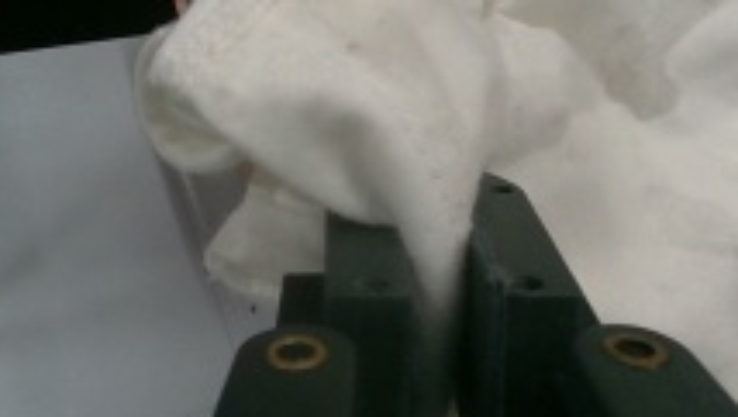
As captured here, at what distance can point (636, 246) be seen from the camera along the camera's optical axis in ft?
0.419

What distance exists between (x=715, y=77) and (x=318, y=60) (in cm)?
9.0

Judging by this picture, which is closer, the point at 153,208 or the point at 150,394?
the point at 150,394

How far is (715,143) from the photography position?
139 millimetres

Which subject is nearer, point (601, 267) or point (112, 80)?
point (601, 267)

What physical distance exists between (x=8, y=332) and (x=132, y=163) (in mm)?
103

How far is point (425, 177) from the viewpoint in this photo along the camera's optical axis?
3.52 inches

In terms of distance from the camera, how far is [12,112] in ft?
1.261

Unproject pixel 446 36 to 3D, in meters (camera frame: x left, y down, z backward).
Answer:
(-0.010, -0.022, -0.097)

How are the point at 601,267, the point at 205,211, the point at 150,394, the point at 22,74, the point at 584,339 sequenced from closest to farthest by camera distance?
the point at 584,339 → the point at 601,267 → the point at 150,394 → the point at 205,211 → the point at 22,74

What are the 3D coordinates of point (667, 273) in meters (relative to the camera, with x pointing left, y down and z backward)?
(-0.049, 0.011, -0.125)

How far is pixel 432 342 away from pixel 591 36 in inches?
2.89

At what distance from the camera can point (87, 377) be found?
283 mm

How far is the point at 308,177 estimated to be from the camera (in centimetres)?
9.3

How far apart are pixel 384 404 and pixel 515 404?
0.53 inches

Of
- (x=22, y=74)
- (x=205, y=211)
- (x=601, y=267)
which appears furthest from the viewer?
(x=22, y=74)

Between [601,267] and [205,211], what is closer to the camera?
[601,267]

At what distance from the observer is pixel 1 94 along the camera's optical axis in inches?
15.44

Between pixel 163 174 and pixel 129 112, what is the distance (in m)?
0.052

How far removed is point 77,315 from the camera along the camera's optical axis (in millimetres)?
302

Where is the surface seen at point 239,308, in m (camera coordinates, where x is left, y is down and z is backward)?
(0.053, 0.041, -0.309)

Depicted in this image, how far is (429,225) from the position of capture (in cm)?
9.0
